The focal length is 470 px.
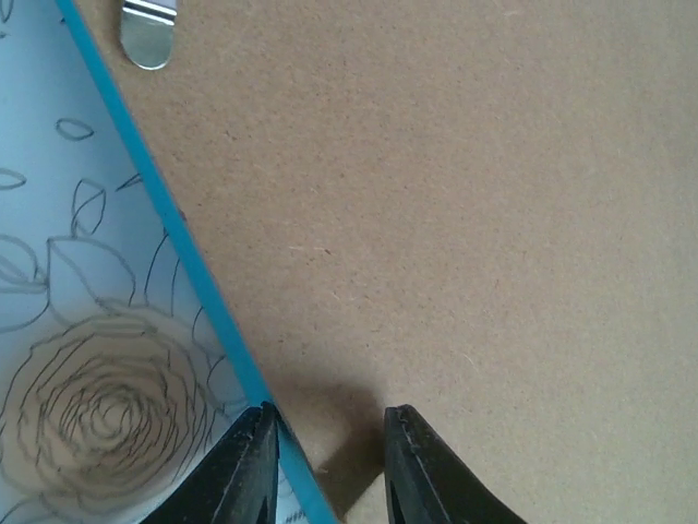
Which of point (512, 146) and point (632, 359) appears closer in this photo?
point (512, 146)

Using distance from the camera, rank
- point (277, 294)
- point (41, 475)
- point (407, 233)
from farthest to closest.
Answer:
1. point (407, 233)
2. point (277, 294)
3. point (41, 475)

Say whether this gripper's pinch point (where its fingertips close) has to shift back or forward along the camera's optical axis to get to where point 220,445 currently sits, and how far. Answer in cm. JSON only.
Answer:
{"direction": "back", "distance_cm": 2.3}

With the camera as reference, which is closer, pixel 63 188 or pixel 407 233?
pixel 63 188

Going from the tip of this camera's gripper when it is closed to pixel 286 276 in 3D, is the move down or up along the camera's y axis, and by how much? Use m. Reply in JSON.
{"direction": "up", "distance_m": 0.031}

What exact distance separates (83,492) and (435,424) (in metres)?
0.08

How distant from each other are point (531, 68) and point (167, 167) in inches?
5.05

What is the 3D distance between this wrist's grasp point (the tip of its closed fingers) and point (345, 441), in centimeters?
1.6

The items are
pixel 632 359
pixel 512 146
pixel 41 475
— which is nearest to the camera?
pixel 41 475

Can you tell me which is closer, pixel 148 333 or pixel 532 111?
pixel 148 333

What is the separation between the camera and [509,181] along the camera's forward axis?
0.15 m

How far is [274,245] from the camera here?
10.4 centimetres

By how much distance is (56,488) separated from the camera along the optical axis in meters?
0.08

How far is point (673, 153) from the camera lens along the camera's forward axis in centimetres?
22.5

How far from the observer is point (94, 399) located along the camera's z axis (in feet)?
0.28

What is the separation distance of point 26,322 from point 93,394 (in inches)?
0.70

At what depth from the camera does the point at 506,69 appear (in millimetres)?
152

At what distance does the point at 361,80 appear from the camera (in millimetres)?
118

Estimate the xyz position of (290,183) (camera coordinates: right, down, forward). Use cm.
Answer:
(-1.3, -1.8, 10.7)

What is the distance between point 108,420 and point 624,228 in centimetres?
19.1

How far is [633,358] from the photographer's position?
191 millimetres

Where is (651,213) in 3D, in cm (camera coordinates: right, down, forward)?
(12.9, -2.1, 20.8)

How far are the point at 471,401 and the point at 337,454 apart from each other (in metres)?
0.04

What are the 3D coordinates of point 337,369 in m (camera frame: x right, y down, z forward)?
(-0.003, 0.025, 0.110)

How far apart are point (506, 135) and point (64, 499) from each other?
0.484 ft

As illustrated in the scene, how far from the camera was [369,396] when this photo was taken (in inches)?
4.48

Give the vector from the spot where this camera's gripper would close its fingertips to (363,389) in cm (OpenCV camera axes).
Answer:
(0.7, -0.4, 1.8)
